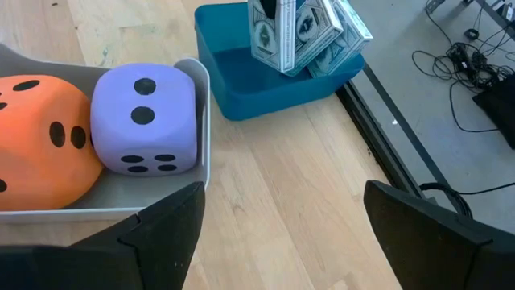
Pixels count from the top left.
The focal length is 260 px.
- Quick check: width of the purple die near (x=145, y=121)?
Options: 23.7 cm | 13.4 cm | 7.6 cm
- 7.6 cm
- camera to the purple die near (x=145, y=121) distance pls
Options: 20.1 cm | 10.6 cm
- 20.1 cm
